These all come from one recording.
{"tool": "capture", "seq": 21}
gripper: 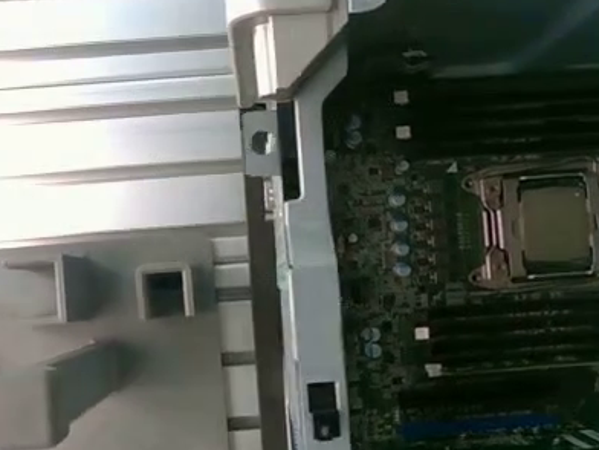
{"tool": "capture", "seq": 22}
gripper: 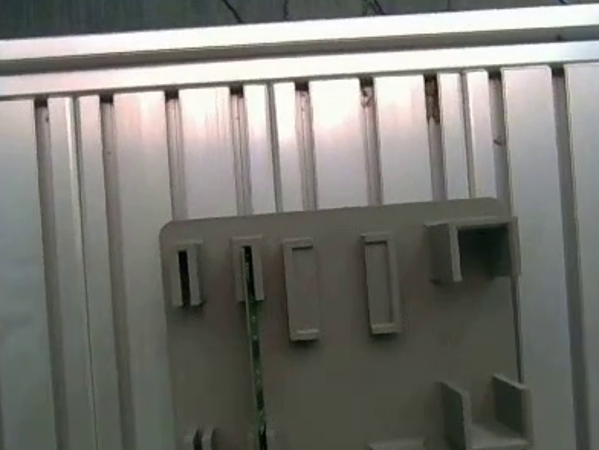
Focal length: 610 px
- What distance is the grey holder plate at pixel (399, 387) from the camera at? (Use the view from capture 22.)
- Around 360 millimetres.
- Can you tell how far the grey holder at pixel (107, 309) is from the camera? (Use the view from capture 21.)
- The depth is 360 millimetres.
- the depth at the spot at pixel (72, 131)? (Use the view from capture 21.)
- 374 millimetres, roughly.
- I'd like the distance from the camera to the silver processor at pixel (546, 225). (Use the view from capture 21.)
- Roughly 362 millimetres.
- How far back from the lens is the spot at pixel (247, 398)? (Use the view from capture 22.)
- Estimated at 355 millimetres.
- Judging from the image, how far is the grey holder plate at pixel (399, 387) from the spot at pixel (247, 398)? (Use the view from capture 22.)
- Straight line: 91 millimetres.
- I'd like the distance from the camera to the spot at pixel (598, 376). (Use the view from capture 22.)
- Around 375 millimetres.
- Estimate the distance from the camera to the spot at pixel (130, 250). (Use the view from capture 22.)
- It's roughly 364 millimetres from the lens.
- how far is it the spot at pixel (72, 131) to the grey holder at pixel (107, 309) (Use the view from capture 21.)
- About 114 millimetres.
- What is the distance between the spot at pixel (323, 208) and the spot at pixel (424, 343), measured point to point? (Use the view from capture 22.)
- It comes to 101 millimetres.
